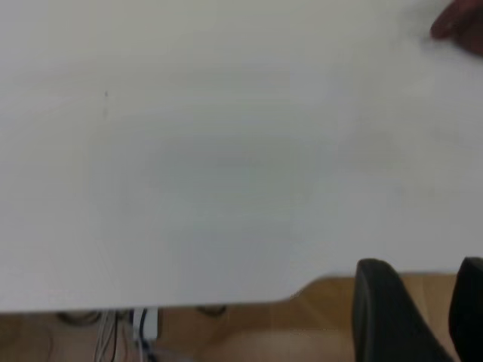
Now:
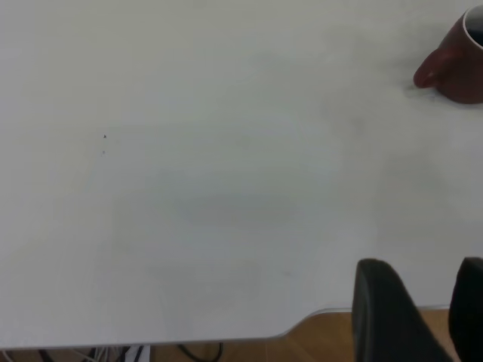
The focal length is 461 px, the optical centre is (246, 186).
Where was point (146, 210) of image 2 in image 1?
[147, 172]
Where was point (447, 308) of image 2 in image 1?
[454, 272]
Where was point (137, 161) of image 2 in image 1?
[138, 120]
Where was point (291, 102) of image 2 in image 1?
[299, 57]
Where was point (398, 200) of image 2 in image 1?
[408, 161]
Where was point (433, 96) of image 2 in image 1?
[450, 48]
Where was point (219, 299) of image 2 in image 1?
[223, 263]
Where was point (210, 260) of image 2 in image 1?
[214, 224]
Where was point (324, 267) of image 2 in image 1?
[330, 231]
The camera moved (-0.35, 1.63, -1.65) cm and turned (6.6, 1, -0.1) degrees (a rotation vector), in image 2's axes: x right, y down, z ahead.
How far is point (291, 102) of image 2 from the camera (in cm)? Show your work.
Same point in image 1: (299, 57)
Lens distortion: small
Corrected for the turn = (299, 57) rotated by (-6.6, -1, 0.1) degrees = (290, 113)
Shift in y = 113 − 102 = 11 px
Pixels from centre = 113 − 186 = -73 px
Depth = (focal length × move down − pixels from centre × move ahead) ÷ shift = (461 × 1.63 − (-73) × (-1.65)) ÷ 11 = (751.43 − 120.45) ÷ 11 = 630.98 ÷ 11 = 57.4 cm
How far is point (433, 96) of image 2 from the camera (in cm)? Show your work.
Same point in image 1: (450, 48)
Lens distortion: small
Corrected for the turn = (450, 48) rotated by (-6.6, -1, 0.1) degrees = (435, 105)
Shift in y = 105 − 96 = 9 px, too small to triangulate
Estimated depth ≈ 58.3 cm
